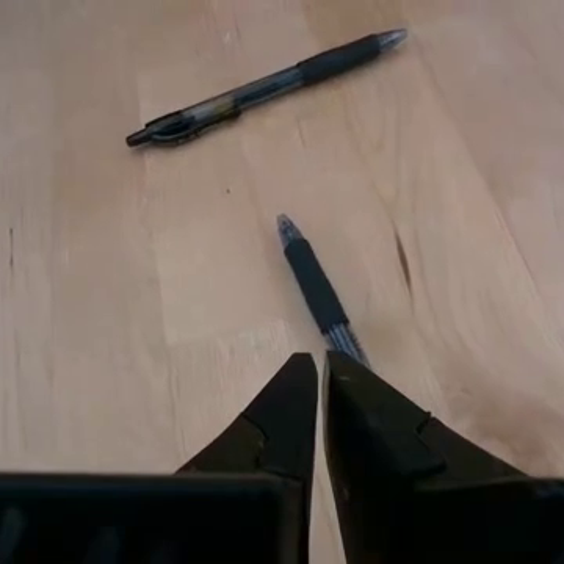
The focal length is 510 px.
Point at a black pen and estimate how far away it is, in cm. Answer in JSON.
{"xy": [171, 130], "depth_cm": 23.9}
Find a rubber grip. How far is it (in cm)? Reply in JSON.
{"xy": [314, 282], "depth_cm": 19.3}
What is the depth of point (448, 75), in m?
0.23
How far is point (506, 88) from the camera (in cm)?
22.7
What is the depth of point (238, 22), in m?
0.27
